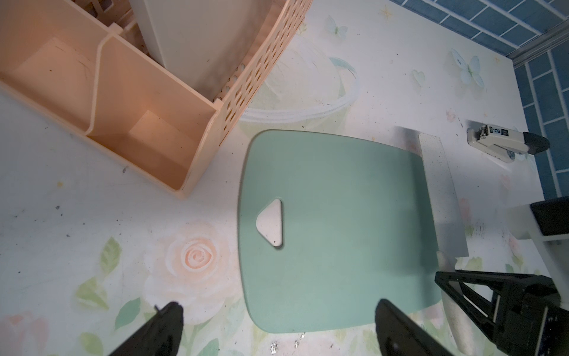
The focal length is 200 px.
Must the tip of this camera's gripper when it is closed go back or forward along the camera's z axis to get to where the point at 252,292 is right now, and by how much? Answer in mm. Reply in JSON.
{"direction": "forward", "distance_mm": 132}

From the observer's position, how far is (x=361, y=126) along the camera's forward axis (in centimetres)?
32.3

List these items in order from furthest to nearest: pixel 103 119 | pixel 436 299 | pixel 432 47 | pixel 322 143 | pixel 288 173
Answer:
pixel 432 47, pixel 436 299, pixel 322 143, pixel 288 173, pixel 103 119

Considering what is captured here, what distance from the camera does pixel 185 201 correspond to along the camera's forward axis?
220 mm

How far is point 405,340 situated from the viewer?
0.07 m

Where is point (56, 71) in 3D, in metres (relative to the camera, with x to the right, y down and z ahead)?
(-0.193, -0.092, 0.172)

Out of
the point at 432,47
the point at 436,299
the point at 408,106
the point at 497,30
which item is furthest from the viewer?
the point at 497,30

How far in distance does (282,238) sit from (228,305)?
0.294 ft

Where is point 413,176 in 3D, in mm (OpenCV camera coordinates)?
(229, -13, 342)

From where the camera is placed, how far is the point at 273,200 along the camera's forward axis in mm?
253

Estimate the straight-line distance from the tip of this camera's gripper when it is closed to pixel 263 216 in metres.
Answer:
0.15

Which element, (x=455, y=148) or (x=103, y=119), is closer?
(x=103, y=119)

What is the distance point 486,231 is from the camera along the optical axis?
385mm

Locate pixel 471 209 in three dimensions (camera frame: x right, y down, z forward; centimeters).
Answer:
(36.5, 4.4, 38.0)

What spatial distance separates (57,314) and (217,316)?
13.6cm

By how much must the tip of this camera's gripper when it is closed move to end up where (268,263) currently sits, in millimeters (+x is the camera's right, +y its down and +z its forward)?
(-14, 38, 143)

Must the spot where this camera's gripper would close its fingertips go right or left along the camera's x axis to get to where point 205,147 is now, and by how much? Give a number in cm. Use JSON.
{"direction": "left", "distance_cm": 6.5}

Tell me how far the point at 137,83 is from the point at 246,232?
0.17 m

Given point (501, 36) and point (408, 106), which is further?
point (501, 36)

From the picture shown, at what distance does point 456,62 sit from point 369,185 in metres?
0.40

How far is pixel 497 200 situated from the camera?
413mm

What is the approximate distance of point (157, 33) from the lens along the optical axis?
0.12 metres

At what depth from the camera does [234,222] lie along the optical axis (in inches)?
9.20

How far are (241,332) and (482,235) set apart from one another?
0.46 meters

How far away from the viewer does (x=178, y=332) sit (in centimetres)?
8.8

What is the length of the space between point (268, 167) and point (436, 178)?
0.854ft

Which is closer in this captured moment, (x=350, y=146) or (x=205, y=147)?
(x=205, y=147)
